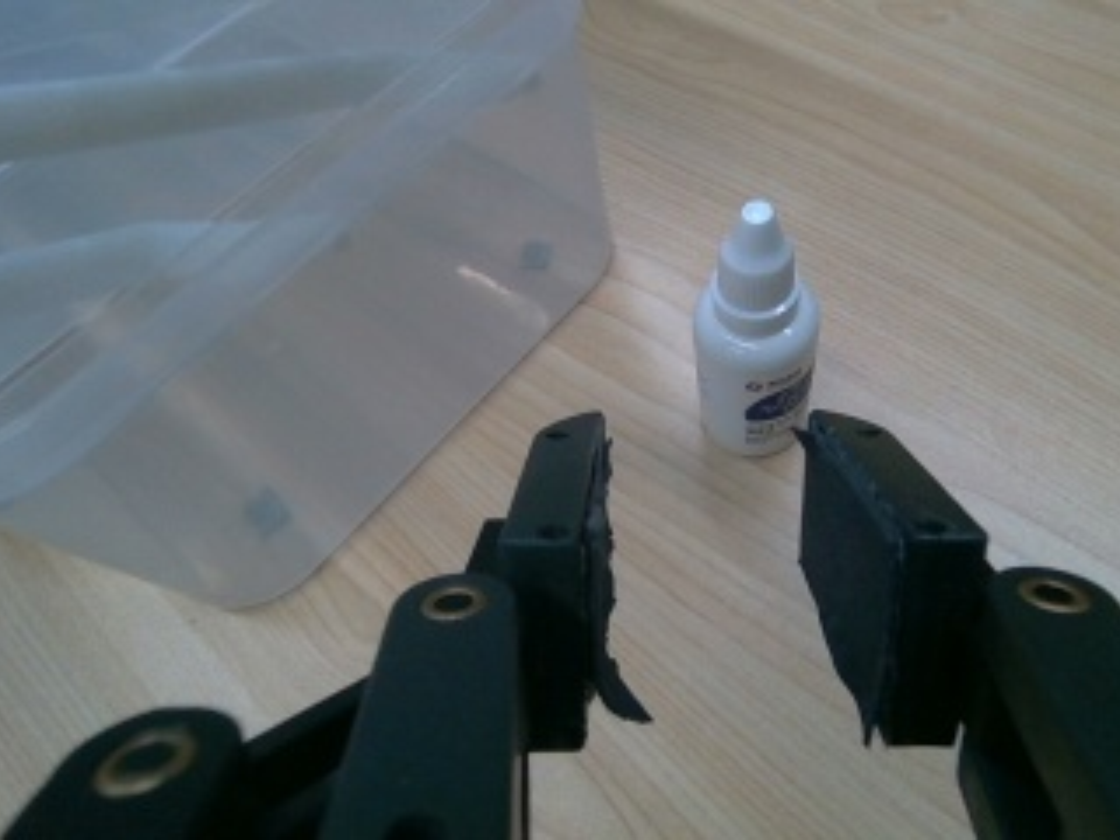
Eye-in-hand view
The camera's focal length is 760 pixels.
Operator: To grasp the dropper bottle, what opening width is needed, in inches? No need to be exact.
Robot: 1 inch
